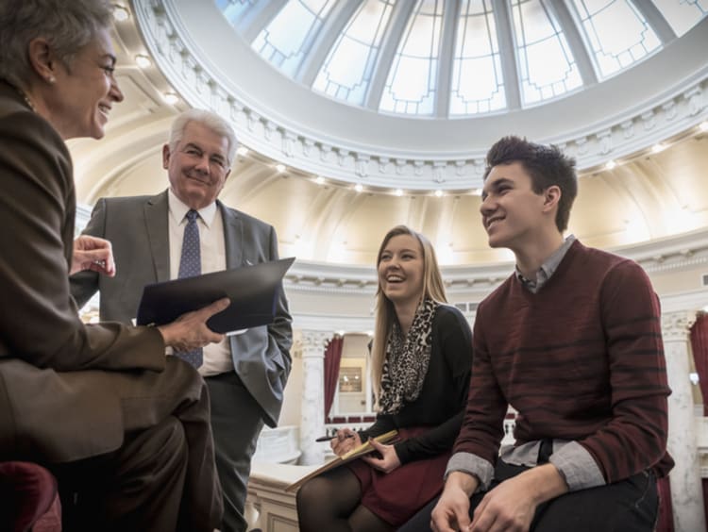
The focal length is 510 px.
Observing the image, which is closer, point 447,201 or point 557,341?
point 557,341

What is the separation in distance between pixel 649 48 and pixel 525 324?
35.8ft

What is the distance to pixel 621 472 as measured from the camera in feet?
4.21

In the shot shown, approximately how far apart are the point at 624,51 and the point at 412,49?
14.9 ft

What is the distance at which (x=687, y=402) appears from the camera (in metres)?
9.31

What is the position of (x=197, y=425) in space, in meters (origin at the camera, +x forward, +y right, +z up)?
(1.23, -0.38, -0.39)

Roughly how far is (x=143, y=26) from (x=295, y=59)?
5467 millimetres

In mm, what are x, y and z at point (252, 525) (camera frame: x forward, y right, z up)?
(2953, -590, -1512)

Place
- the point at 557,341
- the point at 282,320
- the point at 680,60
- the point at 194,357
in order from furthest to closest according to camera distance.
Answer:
the point at 680,60 > the point at 282,320 > the point at 194,357 > the point at 557,341

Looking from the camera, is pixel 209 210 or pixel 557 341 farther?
pixel 209 210

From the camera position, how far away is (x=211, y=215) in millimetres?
2141

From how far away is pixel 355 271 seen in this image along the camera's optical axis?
1137 cm

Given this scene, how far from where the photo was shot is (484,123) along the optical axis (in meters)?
11.5

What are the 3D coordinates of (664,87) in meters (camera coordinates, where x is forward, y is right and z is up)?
(9.28, 5.67, 3.27)

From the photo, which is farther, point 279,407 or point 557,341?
point 279,407

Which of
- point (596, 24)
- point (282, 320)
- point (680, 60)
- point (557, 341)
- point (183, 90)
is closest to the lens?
point (557, 341)

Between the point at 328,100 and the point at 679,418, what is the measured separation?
30.3 ft

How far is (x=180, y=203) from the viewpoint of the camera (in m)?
2.08

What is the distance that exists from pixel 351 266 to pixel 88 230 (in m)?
9.39

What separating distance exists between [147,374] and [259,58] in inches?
375

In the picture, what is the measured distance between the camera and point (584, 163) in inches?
397

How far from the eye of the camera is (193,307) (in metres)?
1.36

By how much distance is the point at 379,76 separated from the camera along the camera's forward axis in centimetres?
1165
